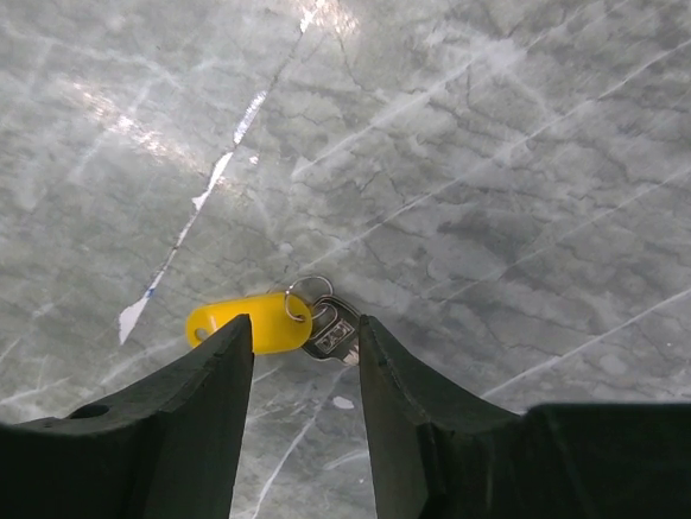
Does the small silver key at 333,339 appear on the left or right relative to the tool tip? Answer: right
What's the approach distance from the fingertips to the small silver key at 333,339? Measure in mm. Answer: 9 mm
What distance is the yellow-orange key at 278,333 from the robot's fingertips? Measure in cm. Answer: 1.5 cm
